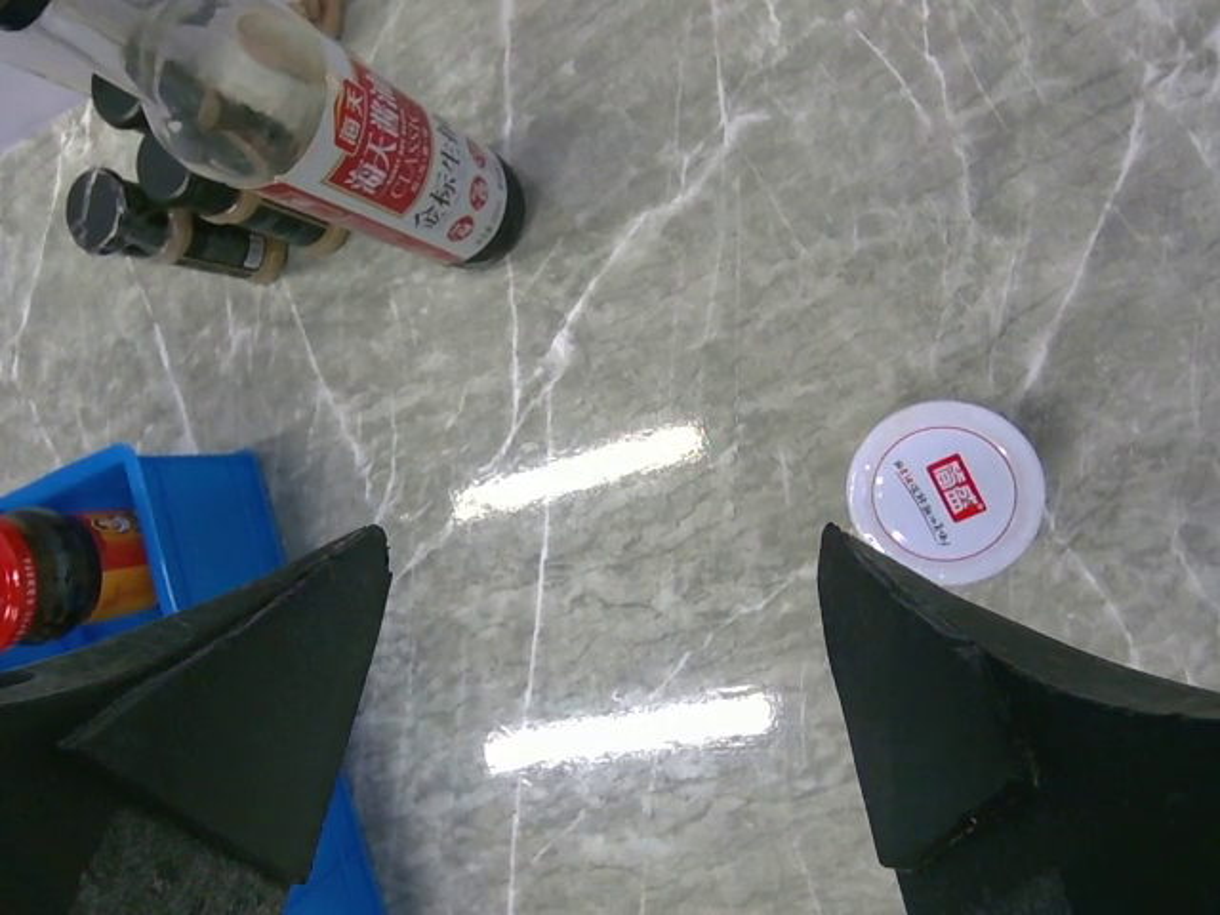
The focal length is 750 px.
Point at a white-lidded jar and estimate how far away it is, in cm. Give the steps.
Pixel: (948, 488)
Endpoints: (866, 441), (1033, 536)
Apparent span = √((1033 − 866)² + (536 − 441)²) = 192 px
Physical span ≈ 6.0 cm
Distance = focal length × physical span / apparent span = 750 × 6.0 / 192 = 23.4 cm
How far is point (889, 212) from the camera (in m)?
0.34
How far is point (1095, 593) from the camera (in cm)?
31.5
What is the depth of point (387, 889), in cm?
43.7
